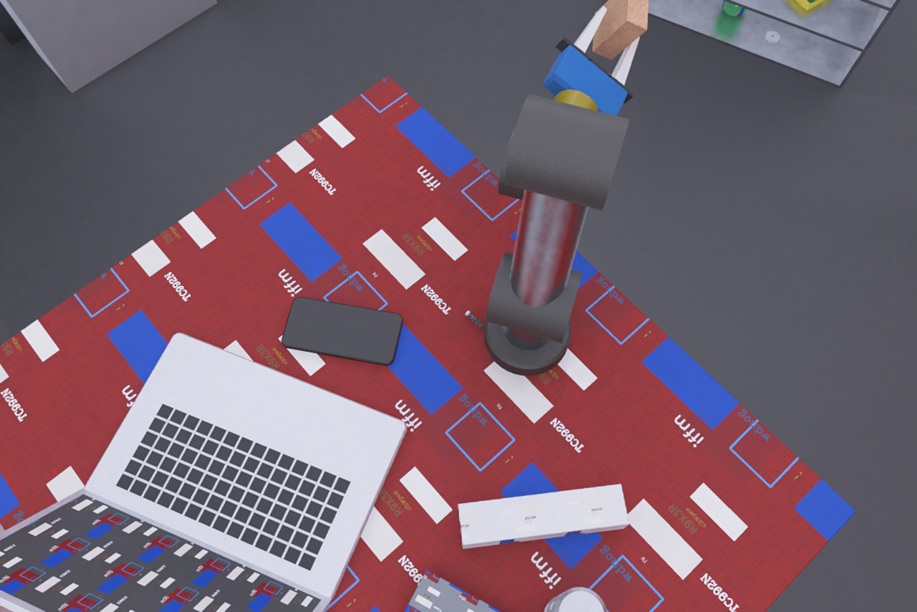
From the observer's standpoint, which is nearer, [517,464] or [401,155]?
[517,464]

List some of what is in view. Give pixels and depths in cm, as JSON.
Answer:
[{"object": "box", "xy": [542, 516], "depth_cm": 90.8}, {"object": "laptop", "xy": [210, 497], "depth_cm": 94.7}]

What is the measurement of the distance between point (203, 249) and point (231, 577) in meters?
0.451

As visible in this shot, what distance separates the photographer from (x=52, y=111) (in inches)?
84.93

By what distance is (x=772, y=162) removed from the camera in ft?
6.791

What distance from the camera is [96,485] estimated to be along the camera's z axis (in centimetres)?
95.4

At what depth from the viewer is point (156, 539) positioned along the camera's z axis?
0.903 m

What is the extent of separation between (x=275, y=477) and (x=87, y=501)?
8.64 inches

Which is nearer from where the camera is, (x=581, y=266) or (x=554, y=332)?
(x=554, y=332)

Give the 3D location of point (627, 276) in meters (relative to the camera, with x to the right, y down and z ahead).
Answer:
(0.419, -0.074, 1.942)

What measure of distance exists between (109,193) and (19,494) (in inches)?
49.79

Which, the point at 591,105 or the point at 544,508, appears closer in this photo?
the point at 544,508

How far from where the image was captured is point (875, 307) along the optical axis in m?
1.902

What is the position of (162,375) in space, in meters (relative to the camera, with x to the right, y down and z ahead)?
(-0.381, 0.089, 1.010)

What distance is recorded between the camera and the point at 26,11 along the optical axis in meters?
1.920

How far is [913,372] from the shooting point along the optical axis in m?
1.836

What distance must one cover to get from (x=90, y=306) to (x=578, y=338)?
65.8 cm

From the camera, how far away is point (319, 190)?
1132 mm
